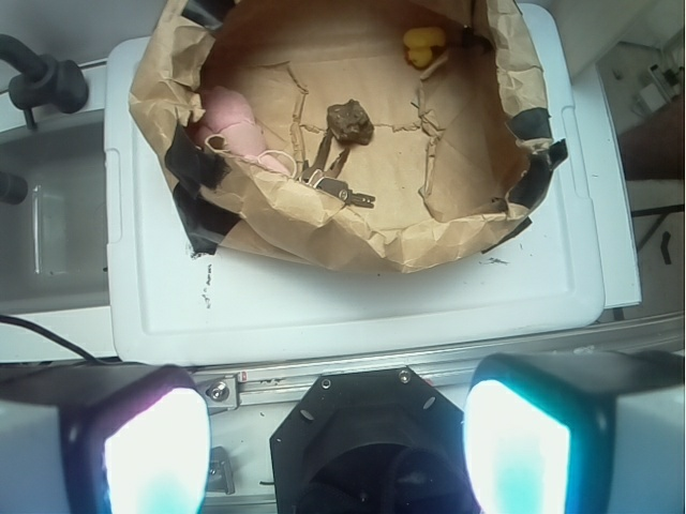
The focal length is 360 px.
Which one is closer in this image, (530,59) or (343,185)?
(530,59)

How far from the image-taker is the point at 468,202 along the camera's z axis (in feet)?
0.96

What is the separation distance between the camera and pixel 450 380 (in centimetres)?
28.5

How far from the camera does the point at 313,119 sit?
30.1cm

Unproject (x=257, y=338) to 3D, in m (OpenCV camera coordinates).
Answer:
(-0.056, 0.063, 0.289)

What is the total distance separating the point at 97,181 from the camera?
1.002 feet

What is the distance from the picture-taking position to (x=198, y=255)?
11.62 inches

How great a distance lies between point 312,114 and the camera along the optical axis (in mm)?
302

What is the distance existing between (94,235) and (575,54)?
46.1 cm

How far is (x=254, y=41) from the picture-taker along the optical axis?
0.971 ft

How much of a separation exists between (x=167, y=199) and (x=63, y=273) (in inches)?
4.56

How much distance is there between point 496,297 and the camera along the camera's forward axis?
290 millimetres

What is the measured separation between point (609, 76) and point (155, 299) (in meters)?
0.46

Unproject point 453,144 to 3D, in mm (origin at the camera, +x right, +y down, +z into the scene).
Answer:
(109, -100, 296)

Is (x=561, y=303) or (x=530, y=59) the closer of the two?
(x=530, y=59)

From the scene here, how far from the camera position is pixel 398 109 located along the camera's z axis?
302mm

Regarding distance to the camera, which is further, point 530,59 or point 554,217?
point 554,217

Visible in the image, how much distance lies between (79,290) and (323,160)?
9.45 inches

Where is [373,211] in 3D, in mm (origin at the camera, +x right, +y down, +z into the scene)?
(40, -42, 296)

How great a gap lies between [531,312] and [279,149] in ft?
0.83

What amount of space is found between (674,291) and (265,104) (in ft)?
1.35
